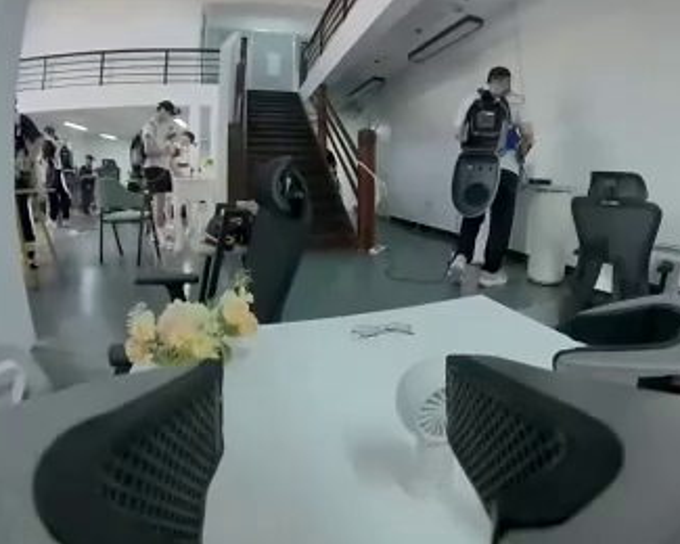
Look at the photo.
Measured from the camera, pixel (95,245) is 3.12 m away.
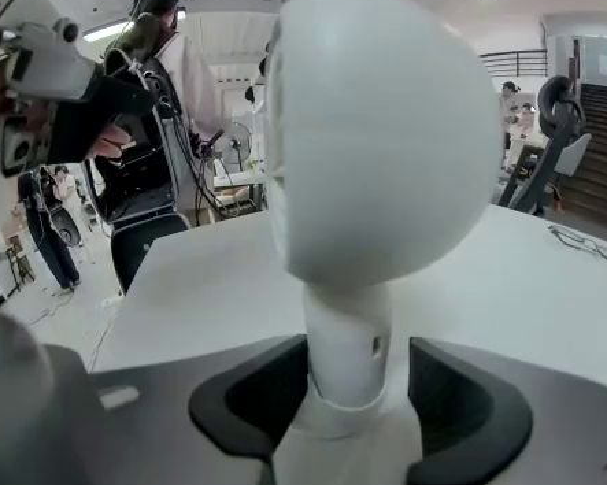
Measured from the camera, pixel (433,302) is 0.14 m away.
